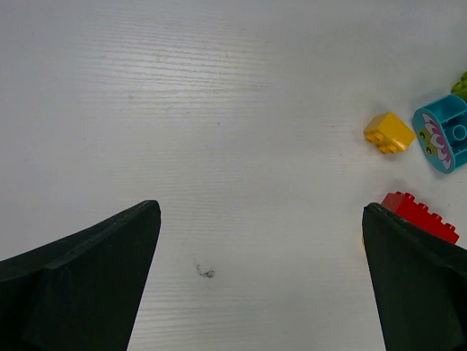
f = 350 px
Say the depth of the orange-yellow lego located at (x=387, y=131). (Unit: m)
0.293
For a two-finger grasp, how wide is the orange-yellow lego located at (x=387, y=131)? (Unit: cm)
3.7
